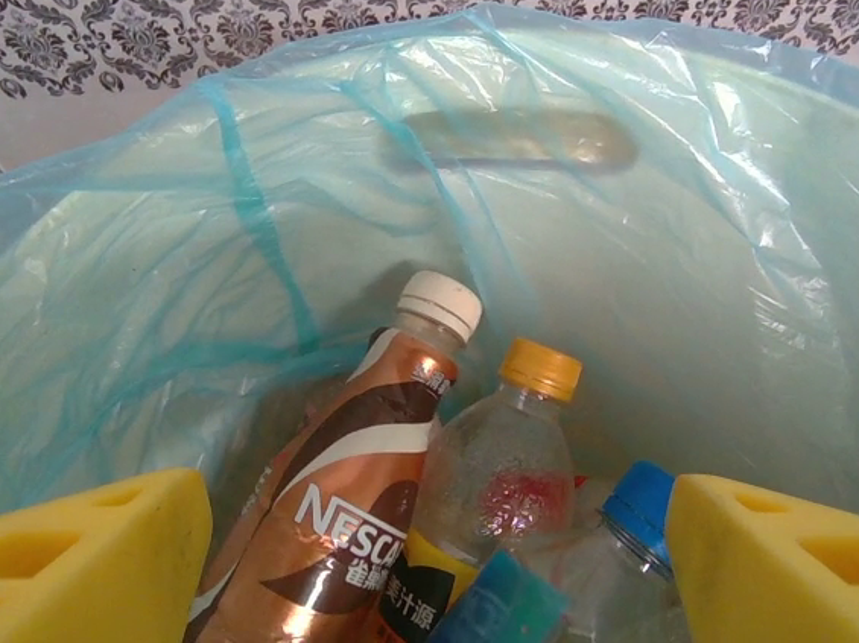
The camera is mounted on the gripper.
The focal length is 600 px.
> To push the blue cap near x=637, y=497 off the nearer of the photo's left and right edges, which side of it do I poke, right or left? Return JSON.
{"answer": "left"}
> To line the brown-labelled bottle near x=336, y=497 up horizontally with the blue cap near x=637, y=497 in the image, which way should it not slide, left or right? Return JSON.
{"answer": "left"}
